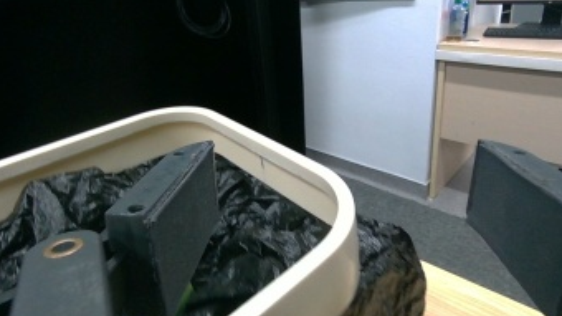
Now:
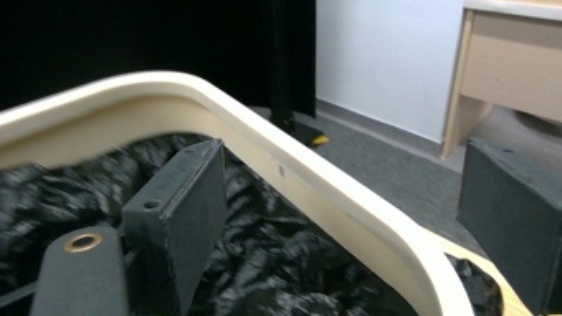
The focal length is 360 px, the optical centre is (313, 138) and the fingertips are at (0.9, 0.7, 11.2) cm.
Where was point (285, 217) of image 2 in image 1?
[264, 195]
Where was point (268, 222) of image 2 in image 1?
[254, 200]
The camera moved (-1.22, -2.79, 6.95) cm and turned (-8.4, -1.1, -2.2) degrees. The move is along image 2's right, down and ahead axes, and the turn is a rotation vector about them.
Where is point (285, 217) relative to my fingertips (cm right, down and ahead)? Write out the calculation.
Match in image 1: (264, 195)
Lens distortion: small
With the camera's turn undone = (264, 195) rotated by (8.4, 1.1, 2.2) degrees = (270, 140)
Disparity in y = 140 − 217 = -77 px
Pixels from centre = 140 − 138 = 2 px
Depth = (focal length × move down − pixels from centre × move ahead) ÷ disparity = (360 × (-2.79) − 2 × 6.95) ÷ (-77) = (-1004.4 − 13.9) ÷ (-77) = -1018.3 ÷ (-77) = 13.2 cm
Right of the camera = (x − centre x) × depth ÷ focal length = (285 − 313) × 13.2 ÷ 360 = -1.0 cm
Down from the camera = (y − centre y) × depth ÷ focal length = (217 − 138) × 13.2 ÷ 360 = 2.9 cm
From the fingertips = (right, down, depth) − fingertips = (-1.0, 2.9, 13.2) − (0.9, 0.7, 11.2) = (-1.9, 2.2, 2.0) cm
Between the fingers? no
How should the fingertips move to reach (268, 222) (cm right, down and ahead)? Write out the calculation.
Match in image 1: (254, 200)
Lens distortion: small
With the camera's turn undone = (254, 200) rotated by (8.4, 1.1, 2.2) degrees = (261, 144)
Disparity in y = 144 − 222 = -78 px
Pixels from centre = 144 − 138 = 6 px
Depth = (focal length × move down − pixels from centre × move ahead) ÷ disparity = (360 × (-2.79) − 6 × 6.95) ÷ (-78) = (-1004.4 − 41.7) ÷ (-78) = -1046.1 ÷ (-78) = 13.4 cm
Right of the camera = (x − centre x) × depth ÷ focal length = (268 − 313) × 13.4 ÷ 360 = -1.7 cm
Down from the camera = (y − centre y) × depth ÷ focal length = (222 − 138) × 13.4 ÷ 360 = 3.1 cm
From the fingertips = (right, down, depth) − fingertips = (-1.7, 3.1, 13.4) − (0.9, 0.7, 11.2) = (-2.6, 2.4, 2.2) cm
Between the fingers? no
